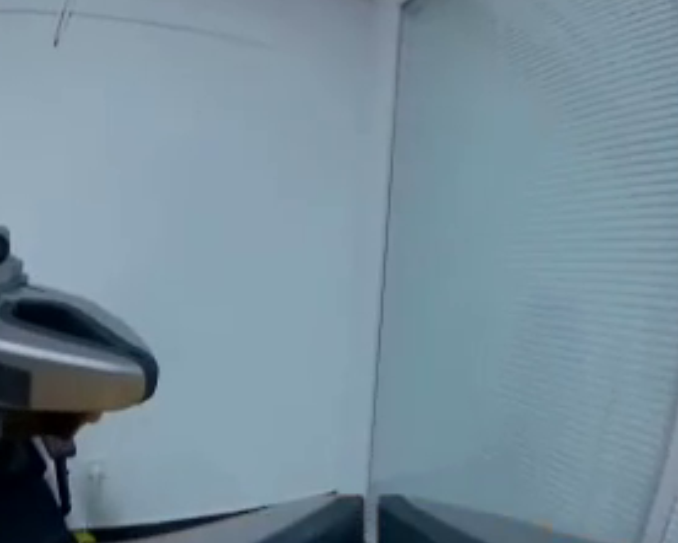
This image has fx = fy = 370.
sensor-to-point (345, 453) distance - 1.53 m.
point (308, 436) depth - 1.52 m.
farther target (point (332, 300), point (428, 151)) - Point (332, 300).
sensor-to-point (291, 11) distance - 1.54 m.
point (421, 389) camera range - 1.18 m.
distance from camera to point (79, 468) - 1.17 m.
